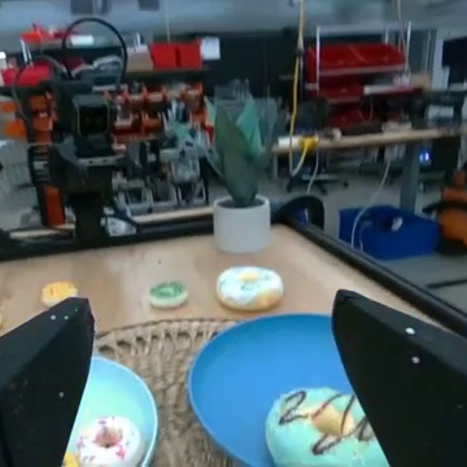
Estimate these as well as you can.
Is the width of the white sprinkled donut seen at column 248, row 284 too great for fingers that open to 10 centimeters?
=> no
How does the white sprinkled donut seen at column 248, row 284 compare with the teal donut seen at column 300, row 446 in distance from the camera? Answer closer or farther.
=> farther
